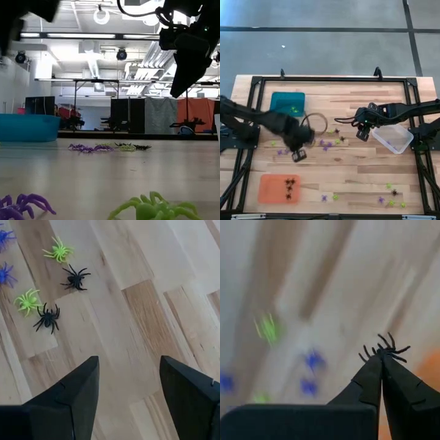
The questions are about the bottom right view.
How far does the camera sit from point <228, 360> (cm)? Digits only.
26.2
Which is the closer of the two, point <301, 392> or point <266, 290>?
point <266, 290>
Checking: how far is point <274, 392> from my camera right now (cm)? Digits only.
27.5
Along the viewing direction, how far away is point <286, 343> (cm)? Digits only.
25.4
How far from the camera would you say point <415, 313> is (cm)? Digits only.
23.7
